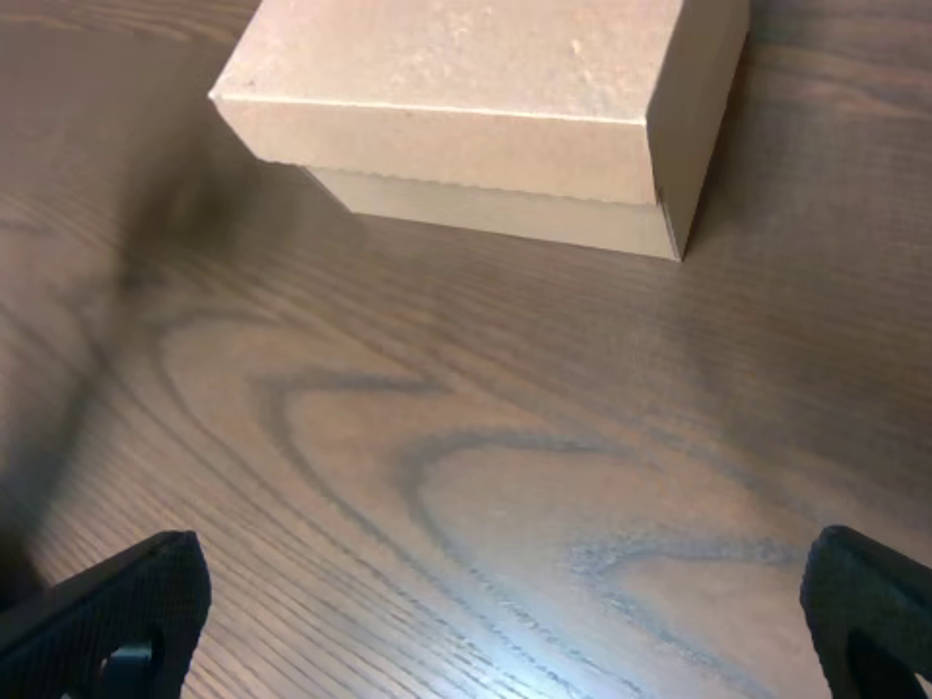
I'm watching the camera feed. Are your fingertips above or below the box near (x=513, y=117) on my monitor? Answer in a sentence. The fingertips appear below the box near (x=513, y=117) in the picture.
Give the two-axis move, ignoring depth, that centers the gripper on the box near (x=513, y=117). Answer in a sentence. Lining the jaws up with the box near (x=513, y=117) requires a translation of 0.003 meters to the right and 0.053 meters up.
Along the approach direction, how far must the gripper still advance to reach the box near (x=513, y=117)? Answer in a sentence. The forward distance from the fingertips along the gripper's pointing direction to the box near (x=513, y=117) is 0.151 meters.
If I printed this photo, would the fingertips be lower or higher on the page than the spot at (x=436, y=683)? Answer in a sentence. The fingertips are higher in the photo.
